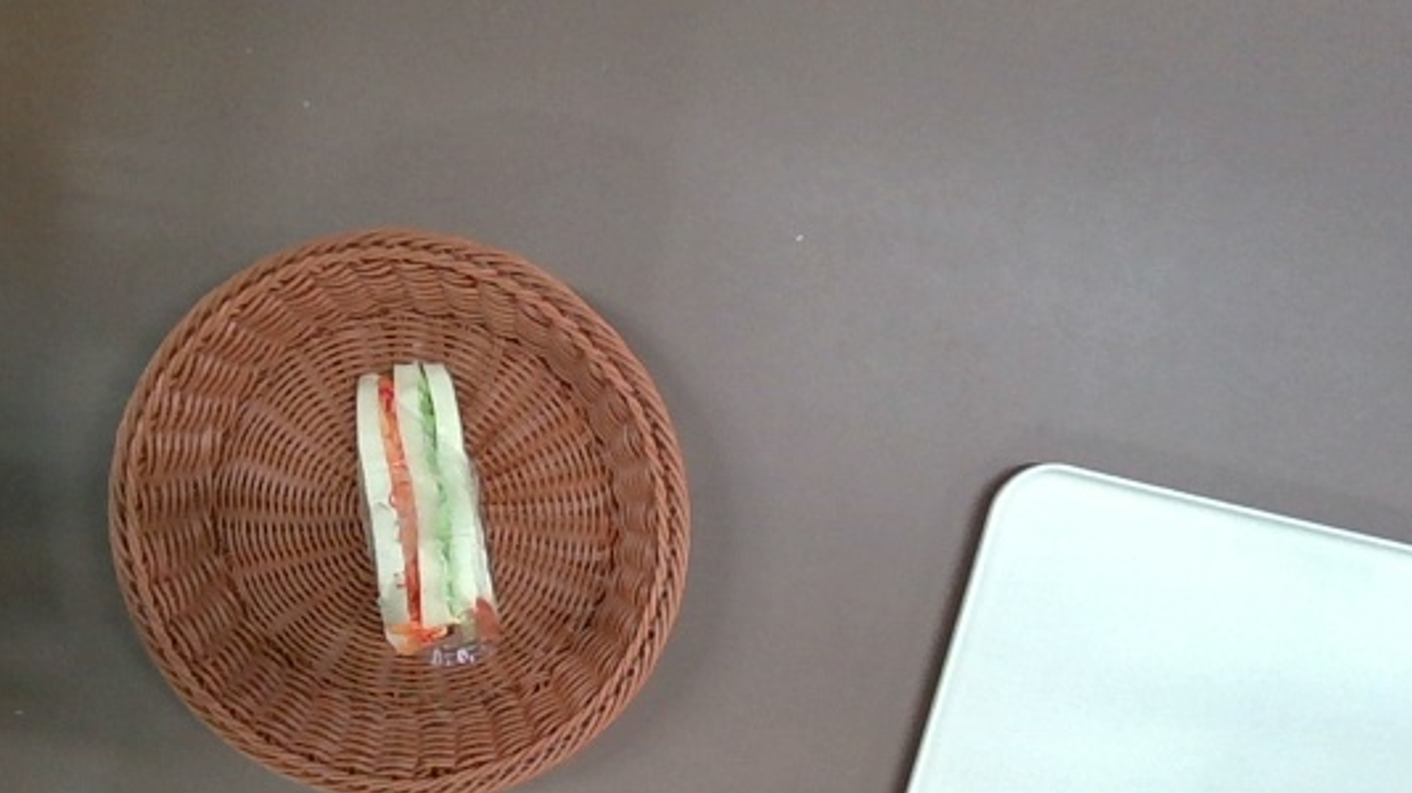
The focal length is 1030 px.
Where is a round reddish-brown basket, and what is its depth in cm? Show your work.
Position in the image: (231, 593)
Opposite edges: (109, 518), (688, 518)
Apparent span = 688 - 109 = 579 px
Actual span ~ 29.4 cm
Depth = focal length * actual span / apparent span = 1030 * 29.4 / 579 = 52.3 cm
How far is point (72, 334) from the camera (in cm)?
55.2
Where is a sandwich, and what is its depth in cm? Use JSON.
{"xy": [424, 511], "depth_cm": 47.8}
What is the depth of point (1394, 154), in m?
0.542
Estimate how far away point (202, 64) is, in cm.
52.7
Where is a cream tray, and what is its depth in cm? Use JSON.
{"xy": [1207, 728], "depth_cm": 59.9}
